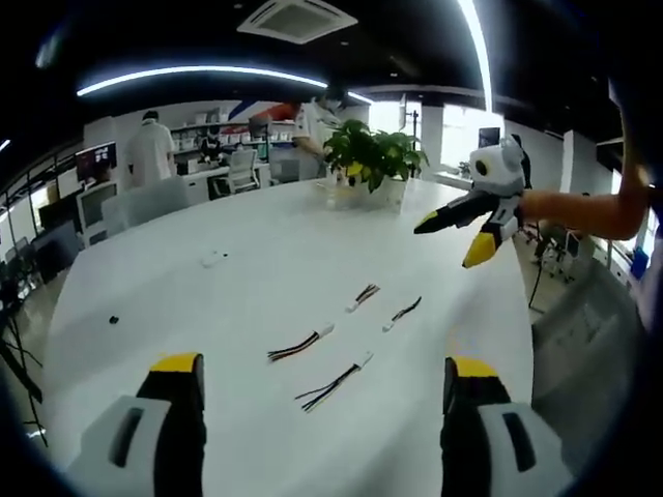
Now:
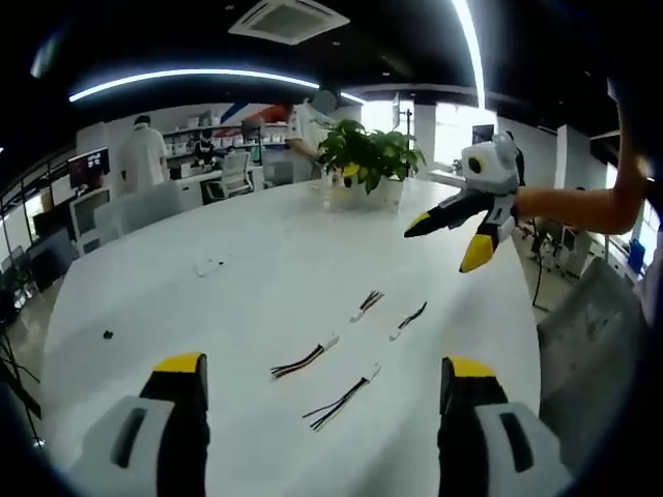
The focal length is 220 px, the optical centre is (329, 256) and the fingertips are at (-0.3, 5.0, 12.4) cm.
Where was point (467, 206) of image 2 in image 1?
[475, 207]
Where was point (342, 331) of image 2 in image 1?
[337, 320]
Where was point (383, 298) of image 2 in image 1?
[379, 292]
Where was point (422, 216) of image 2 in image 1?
[430, 215]
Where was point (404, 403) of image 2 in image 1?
[395, 389]
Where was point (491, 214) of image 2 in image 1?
[495, 215]
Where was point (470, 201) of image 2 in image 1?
[478, 202]
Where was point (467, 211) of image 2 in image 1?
[475, 212]
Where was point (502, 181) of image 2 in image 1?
[508, 184]
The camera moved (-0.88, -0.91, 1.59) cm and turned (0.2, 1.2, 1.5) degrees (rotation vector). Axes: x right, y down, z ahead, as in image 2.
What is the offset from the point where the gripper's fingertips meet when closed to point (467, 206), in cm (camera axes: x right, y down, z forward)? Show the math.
In image 1: (475, 207)
Lens distortion: too large to triangulate
Estimated depth ≈ 25.0 cm
Right of the camera ≈ 18.7 cm
Down from the camera ≈ -6.7 cm
From the fingertips = (right, down, depth) − fingertips = (18.7, -6.7, 25.0) − (-0.3, 5.0, 12.4) = (19.0, -11.7, 12.6) cm
Between the fingers? no
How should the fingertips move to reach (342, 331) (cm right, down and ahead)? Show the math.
In image 1: (337, 320)
Lens distortion: too large to triangulate
Estimated depth ≈ 26.9 cm
Right of the camera ≈ 1.6 cm
Down from the camera ≈ 9.6 cm
From the fingertips = (right, down, depth) − fingertips = (1.6, 9.6, 26.9) − (-0.3, 5.0, 12.4) = (1.9, 4.6, 14.5) cm
Between the fingers? no
